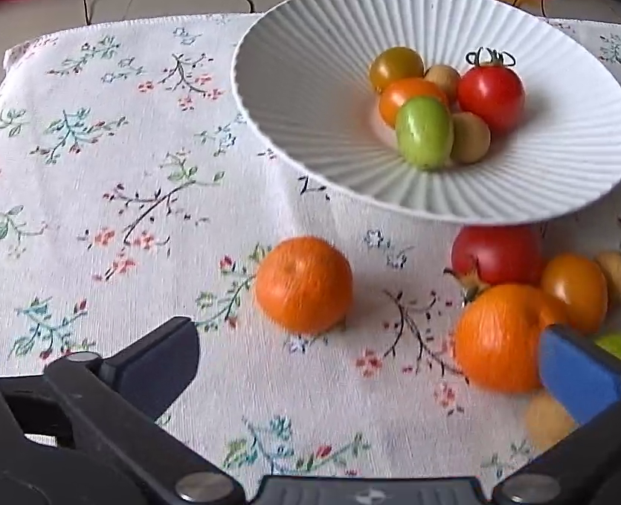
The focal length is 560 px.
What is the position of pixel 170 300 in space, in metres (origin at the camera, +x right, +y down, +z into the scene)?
(-0.057, 0.020, 0.220)

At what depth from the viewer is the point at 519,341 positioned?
0.175 meters

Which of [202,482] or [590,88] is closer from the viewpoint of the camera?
[202,482]

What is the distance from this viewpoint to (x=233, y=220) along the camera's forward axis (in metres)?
0.247

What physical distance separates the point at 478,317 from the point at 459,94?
0.133m

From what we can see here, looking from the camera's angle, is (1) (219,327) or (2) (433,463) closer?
(2) (433,463)

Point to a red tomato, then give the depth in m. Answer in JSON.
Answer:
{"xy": [490, 98], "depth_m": 0.256}

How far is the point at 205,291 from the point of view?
22.2 cm

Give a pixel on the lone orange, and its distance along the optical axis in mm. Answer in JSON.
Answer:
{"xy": [304, 284], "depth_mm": 195}

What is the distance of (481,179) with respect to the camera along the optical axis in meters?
0.241

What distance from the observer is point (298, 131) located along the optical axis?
0.776ft

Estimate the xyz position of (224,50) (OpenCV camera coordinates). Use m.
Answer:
(-0.056, -0.125, 0.330)

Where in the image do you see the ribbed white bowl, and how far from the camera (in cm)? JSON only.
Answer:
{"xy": [311, 39], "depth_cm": 29.0}

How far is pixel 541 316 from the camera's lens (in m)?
0.181

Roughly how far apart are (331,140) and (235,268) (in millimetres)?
71

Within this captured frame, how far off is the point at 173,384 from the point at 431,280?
0.136 m

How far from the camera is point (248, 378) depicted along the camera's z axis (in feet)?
0.656

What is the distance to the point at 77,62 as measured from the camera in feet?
1.057

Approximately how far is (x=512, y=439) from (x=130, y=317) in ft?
0.501

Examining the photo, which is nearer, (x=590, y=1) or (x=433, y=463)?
(x=433, y=463)
